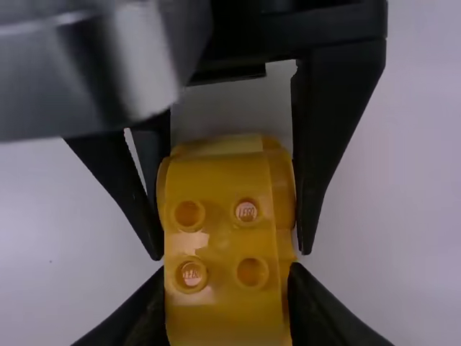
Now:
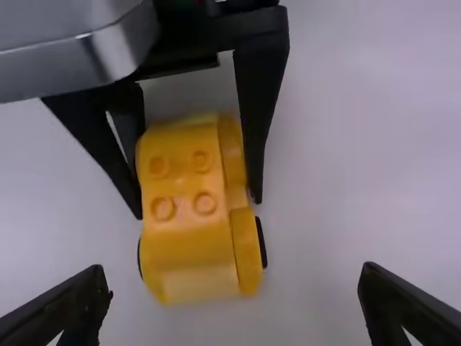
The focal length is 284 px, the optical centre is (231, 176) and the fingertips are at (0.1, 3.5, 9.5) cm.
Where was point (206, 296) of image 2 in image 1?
out of view
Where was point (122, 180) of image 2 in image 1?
[137, 214]
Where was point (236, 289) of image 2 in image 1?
out of view
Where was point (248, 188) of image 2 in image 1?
[293, 230]
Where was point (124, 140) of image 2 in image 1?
[144, 163]
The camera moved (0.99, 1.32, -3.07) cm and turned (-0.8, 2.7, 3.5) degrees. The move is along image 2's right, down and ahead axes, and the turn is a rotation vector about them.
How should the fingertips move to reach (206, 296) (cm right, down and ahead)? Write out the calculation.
Match in image 1: out of view, so can't triangulate
Depth by eye ~ 12.8 cm
Right of the camera = (x - centre x) * depth / focal length = (206 - 231) * 12.8 / 284 = -1.1 cm
Down from the camera = (y - centre y) * depth / focal length = (296 - 176) * 12.8 / 284 = 5.4 cm
From the fingertips = (right, down, depth) - fingertips = (-1.1, 5.4, 12.8) - (0.1, 3.5, 9.5) = (-1.2, 1.9, 3.3) cm
Would the fingertips close on that exact spot? no
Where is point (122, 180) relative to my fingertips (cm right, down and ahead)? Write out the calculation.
Match in image 1: (137, 214)
Lens distortion: small
Without the rotation = (137, 214) rotated by (0.8, -2.7, -3.5) degrees = (125, 217)
Shift in y = 217 - 180 = 37 px
Pixels from centre = 217 - 176 = 41 px
Depth = (focal length * move down - pixels from centre * move ahead) / shift = (284 * 1.32 - 41 * (-3.07)) / 37 = (374.88 - (-125.87)) / 37 = 500.75 / 37 = 13.5 cm
Right of the camera = (x - centre x) * depth / focal length = (122 - 231) * 13.5 / 284 = -5.2 cm
Down from the camera = (y - centre y) * depth / focal length = (180 - 176) * 13.5 / 284 = 0.2 cm
From the fingertips = (right, down, depth) - fingertips = (-5.2, 0.2, 13.5) - (0.1, 3.5, 9.5) = (-5.3, -3.3, 4.0) cm
Would the fingertips close on that exact spot? no
